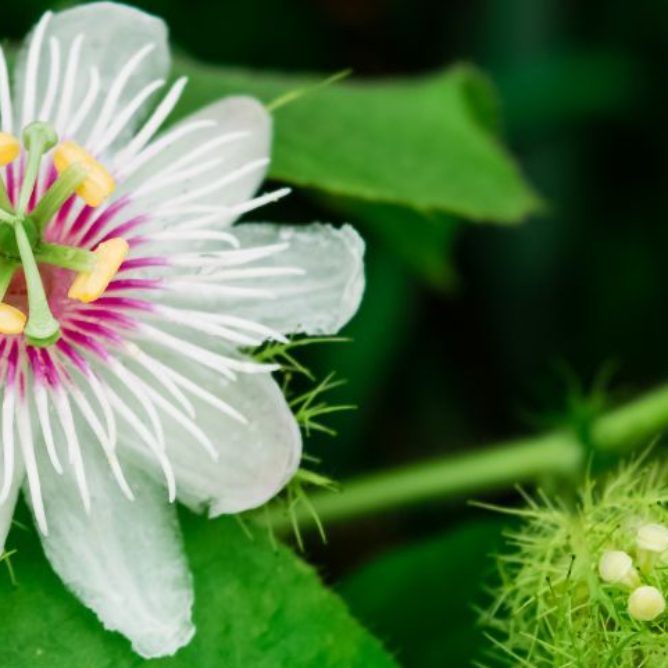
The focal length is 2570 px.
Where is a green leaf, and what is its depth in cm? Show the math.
Location: (383, 136)
Endpoints: (186, 86), (536, 196)
Size in pixels = √((536 − 186)² + (196 − 86)²) = 367 px
Real size ≈ 2.9 cm
Depth = focal length × real size ÷ size in pixels = 2570 × 2.9 ÷ 367 = 20.3 cm
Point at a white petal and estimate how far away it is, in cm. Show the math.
Location: (121, 556)
Endpoints: (68, 475), (178, 647)
Size in pixels = √((178 − 68)² + (647 − 475)²) = 204 px
Real size ≈ 1.4 cm
Depth = focal length × real size ÷ size in pixels = 2570 × 1.4 ÷ 204 = 17.6 cm
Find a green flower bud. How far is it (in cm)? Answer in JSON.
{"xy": [639, 622], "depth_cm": 17.4}
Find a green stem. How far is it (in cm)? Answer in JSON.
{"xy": [547, 447], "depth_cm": 20.4}
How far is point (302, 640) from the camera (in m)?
0.176
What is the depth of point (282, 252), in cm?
17.9
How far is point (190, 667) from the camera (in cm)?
17.4
